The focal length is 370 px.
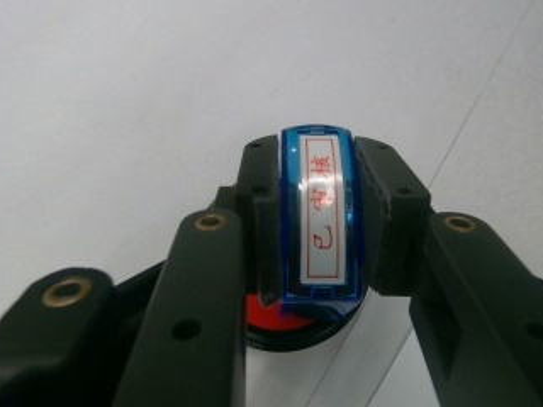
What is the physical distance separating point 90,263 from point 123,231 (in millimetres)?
18

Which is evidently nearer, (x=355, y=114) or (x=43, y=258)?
(x=43, y=258)

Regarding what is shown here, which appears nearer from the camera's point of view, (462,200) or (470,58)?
(462,200)

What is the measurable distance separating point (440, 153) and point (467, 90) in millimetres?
42

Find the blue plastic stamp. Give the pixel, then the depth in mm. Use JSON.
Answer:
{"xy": [321, 217], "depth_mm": 90}

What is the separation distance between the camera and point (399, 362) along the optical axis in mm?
135

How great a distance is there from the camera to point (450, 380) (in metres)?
0.067

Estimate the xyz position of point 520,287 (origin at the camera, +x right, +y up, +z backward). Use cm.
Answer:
(4.2, -1.4, -6.0)

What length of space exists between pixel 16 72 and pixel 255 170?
0.168 metres

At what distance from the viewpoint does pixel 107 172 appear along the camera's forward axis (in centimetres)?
16.8

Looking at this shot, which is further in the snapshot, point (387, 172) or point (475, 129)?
point (475, 129)

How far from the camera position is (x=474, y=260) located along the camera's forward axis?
66mm

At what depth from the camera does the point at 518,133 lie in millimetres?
171

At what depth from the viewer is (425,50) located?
191 mm

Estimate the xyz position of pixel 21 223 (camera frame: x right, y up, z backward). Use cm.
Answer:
(-10.6, -0.8, -16.0)

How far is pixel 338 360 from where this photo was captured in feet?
0.446

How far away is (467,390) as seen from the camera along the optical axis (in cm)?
6.1

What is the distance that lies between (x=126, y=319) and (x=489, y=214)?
0.494ft
